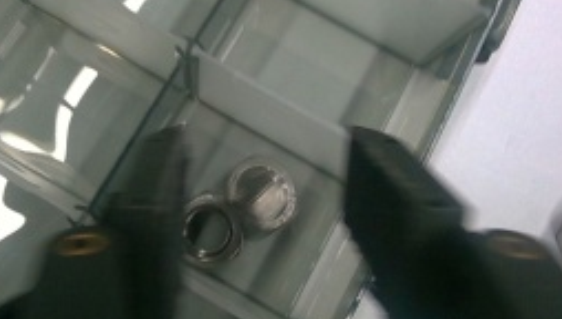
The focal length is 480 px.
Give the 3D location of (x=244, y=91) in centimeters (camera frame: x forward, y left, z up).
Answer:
(12.4, 1.0, 1.8)

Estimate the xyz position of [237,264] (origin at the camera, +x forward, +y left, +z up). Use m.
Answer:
(0.148, 0.014, -0.032)

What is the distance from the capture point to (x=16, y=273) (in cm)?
13.6

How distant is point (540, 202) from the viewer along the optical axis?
168mm

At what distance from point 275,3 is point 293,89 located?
31mm

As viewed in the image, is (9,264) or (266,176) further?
(9,264)

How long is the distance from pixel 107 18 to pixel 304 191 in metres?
0.079

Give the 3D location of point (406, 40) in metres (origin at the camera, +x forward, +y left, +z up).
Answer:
(0.156, -0.039, 0.038)

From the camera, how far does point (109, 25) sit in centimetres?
13.0

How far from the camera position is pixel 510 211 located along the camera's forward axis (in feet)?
0.545

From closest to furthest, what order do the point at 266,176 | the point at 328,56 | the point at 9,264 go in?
the point at 266,176 → the point at 9,264 → the point at 328,56

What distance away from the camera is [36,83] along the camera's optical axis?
144mm

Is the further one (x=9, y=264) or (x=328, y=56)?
(x=328, y=56)

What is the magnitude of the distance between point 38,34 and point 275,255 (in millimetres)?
104

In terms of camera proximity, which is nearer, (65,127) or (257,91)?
(257,91)

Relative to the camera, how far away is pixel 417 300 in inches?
2.56

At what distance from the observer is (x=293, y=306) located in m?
0.149

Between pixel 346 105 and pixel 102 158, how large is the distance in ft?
0.264

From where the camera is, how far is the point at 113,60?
150 mm

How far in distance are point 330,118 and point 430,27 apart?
0.040m

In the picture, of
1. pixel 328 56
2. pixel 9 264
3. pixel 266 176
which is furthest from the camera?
pixel 328 56

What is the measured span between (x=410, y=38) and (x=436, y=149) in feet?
0.123

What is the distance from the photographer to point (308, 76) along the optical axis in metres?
0.160
